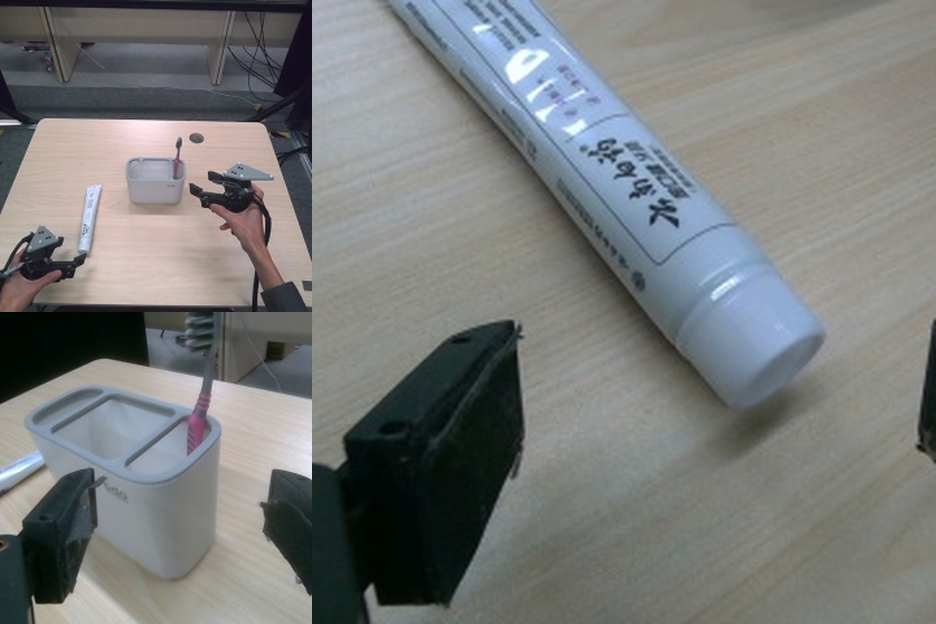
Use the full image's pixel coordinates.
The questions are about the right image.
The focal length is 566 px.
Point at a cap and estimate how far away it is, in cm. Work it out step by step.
Pixel: (760, 357)
Edges: (705, 379), (798, 299)
Size in the image = √((798 − 705)² + (379 − 299)²) = 123 px
Actual size ≈ 2.6 cm
Depth = focal length × actual size / size in the image = 566 × 2.6 / 123 = 12.0 cm
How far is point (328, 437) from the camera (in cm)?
12.2
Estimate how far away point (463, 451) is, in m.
0.073
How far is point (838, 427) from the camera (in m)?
0.135
